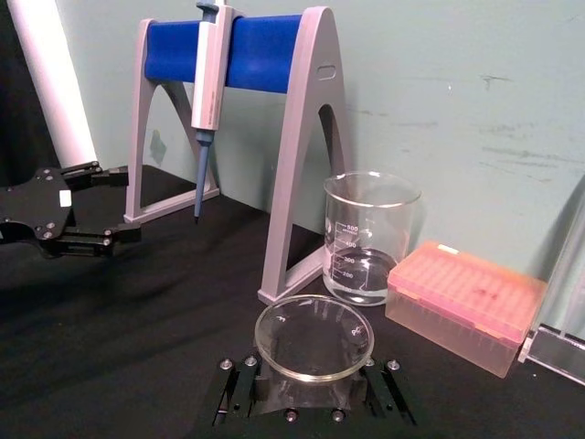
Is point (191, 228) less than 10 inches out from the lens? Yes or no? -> No
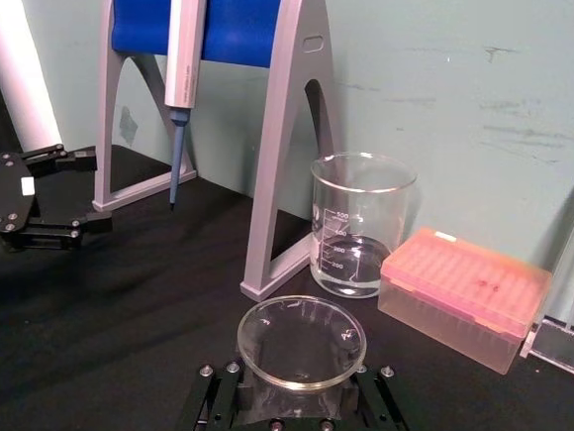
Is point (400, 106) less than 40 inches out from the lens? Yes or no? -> Yes
